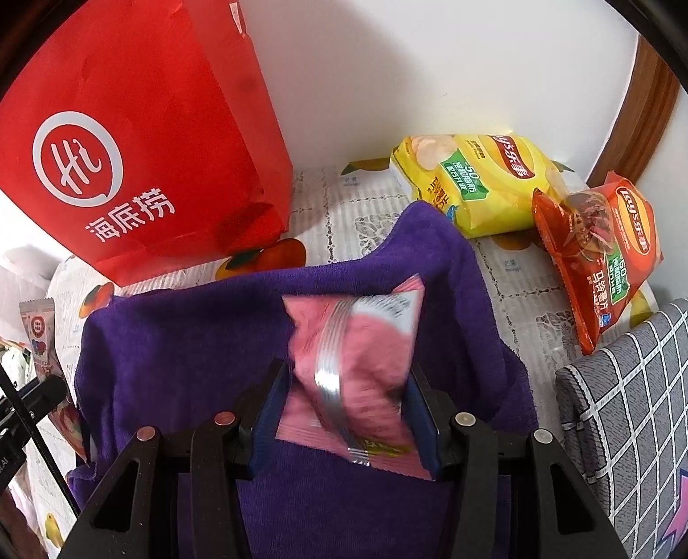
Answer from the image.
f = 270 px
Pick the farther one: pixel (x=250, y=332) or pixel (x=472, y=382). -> pixel (x=250, y=332)
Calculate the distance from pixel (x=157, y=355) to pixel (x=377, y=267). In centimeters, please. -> ~18.6 cm
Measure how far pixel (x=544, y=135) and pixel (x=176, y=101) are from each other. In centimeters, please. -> ~38.5 cm
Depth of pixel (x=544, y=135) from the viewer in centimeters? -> ~24.7 cm
